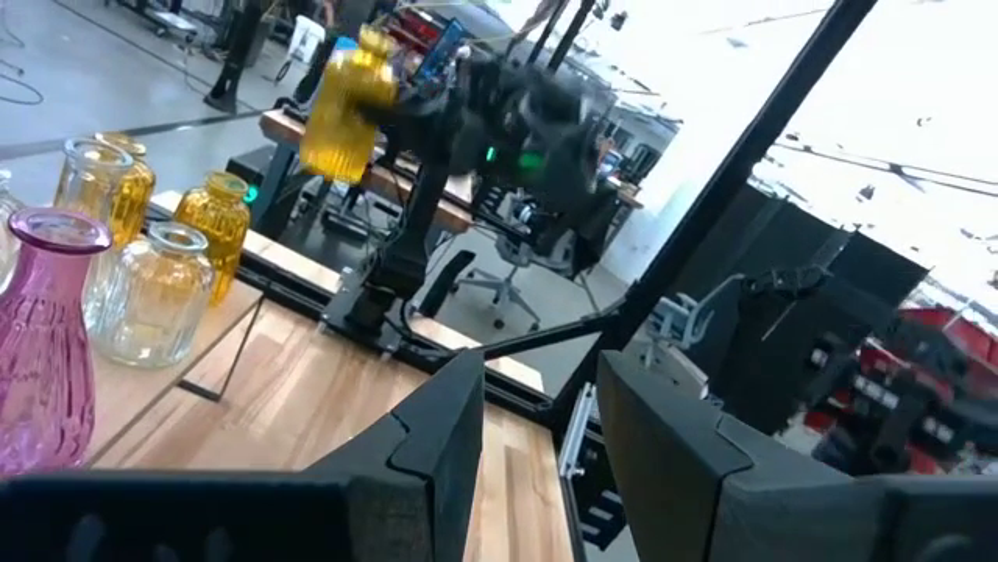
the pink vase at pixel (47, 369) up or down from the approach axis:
down
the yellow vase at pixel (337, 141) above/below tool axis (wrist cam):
up by 0.9 inches
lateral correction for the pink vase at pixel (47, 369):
left
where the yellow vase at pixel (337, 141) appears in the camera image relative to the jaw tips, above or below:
above
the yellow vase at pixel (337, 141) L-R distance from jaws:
left by 6.1 inches
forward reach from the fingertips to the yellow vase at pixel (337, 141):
14.3 inches
